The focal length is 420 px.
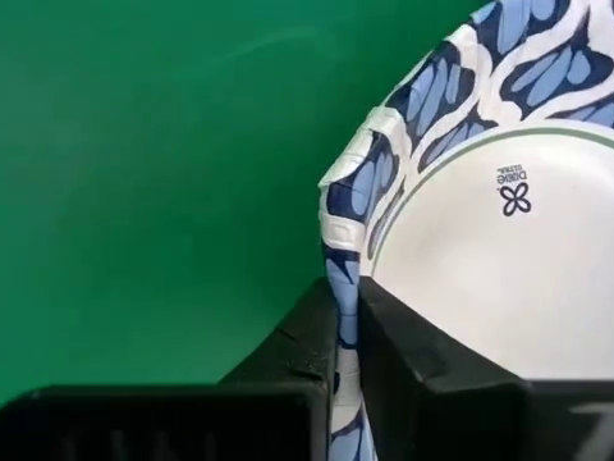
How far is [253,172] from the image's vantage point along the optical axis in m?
0.141

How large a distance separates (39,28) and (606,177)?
188mm

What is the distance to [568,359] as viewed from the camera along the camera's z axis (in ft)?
0.454

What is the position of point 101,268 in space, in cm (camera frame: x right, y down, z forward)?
(-7.0, 1.3, 14.2)

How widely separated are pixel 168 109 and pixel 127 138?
0.055 feet

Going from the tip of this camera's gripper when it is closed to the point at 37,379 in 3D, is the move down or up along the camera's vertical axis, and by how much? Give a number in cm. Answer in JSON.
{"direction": "down", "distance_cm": 3.3}

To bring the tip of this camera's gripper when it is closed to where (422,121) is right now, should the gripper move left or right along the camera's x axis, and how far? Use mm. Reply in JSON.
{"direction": "right", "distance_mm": 19}

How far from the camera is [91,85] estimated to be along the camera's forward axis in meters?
0.136

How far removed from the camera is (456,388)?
0.057m

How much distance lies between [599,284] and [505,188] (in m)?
0.047

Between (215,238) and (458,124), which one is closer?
(458,124)

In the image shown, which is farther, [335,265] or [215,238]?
[215,238]

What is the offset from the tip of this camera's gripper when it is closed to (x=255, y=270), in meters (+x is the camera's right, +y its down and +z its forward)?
(-0.029, -0.005, 0.035)

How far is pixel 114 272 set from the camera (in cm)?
14.2

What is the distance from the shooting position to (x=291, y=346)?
0.069 m

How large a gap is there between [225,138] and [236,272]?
4.5 centimetres

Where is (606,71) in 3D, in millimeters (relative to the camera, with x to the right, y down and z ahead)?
(89, -47, 122)

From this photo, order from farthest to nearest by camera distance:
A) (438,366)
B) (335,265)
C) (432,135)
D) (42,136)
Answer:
(42,136) → (432,135) → (335,265) → (438,366)

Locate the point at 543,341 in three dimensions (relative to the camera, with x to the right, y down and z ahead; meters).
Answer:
(0.078, 0.037, 0.137)

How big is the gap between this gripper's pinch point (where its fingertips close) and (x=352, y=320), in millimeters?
16

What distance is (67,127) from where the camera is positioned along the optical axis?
0.137 m

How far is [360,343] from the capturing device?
9.3 centimetres

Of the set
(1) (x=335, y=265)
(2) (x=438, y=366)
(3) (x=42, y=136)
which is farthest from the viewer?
(3) (x=42, y=136)

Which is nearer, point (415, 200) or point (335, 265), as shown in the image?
point (335, 265)

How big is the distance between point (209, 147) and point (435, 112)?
73mm

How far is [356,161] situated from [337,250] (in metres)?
0.020

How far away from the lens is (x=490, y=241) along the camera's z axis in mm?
132
